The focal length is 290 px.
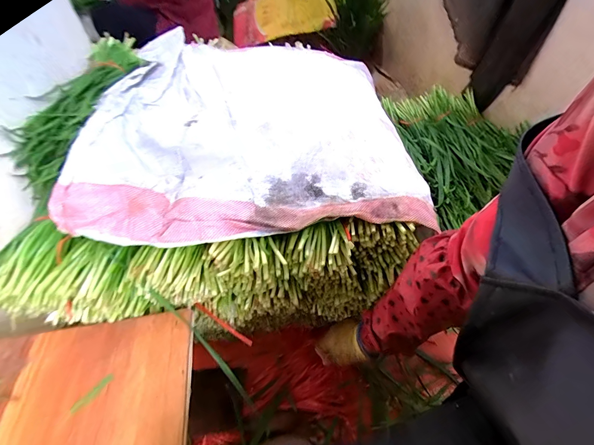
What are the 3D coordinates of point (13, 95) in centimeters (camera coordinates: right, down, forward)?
(-49.2, -22.0, 50.9)

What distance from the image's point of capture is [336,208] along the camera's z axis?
1.496 ft

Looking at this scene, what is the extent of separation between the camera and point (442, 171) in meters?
0.72

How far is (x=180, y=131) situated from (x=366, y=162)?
32.3 cm

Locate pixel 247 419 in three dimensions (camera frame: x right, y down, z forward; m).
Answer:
(-0.093, 0.374, 0.555)

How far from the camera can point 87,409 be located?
0.36 metres

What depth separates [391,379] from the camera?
2.010 feet

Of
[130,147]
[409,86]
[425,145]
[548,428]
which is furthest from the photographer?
[409,86]

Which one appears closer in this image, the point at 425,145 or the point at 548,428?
the point at 548,428

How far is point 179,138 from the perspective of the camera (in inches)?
18.30

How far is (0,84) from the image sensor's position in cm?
48.0

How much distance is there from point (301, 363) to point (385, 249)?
31.9cm

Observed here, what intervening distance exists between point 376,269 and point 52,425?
1.566 ft

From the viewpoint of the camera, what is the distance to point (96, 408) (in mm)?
358

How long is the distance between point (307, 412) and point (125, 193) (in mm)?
505

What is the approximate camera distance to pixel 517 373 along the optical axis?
178 millimetres

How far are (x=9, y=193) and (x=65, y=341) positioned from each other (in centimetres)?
25.8

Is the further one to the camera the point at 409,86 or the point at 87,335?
the point at 409,86

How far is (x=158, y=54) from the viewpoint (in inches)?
23.40

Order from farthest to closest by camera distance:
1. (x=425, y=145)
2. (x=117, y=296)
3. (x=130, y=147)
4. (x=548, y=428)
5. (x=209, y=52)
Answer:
(x=425, y=145) → (x=209, y=52) → (x=130, y=147) → (x=117, y=296) → (x=548, y=428)

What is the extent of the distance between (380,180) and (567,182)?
1.119ft

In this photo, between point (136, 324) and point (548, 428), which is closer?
point (548, 428)

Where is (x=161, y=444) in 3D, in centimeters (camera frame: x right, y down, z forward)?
(-15.5, 25.4, 33.5)
